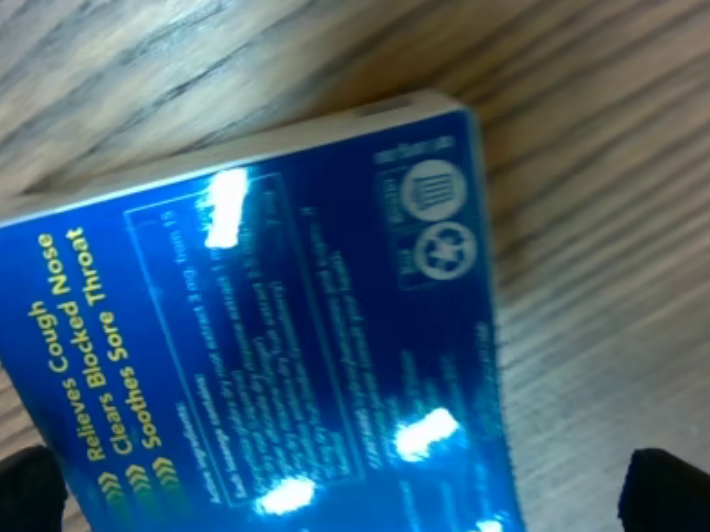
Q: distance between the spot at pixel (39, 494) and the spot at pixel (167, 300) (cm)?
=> Close to 3.6 centimetres.
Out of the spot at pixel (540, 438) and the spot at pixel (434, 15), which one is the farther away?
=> I'd go with the spot at pixel (540, 438).
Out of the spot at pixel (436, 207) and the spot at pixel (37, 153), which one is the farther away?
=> That would be the spot at pixel (37, 153).
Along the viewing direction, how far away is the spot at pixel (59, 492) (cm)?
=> Estimated at 9.5 centimetres.
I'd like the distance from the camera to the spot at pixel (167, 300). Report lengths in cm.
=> That's 9.0 centimetres.
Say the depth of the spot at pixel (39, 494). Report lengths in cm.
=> Estimated at 8.8 centimetres.
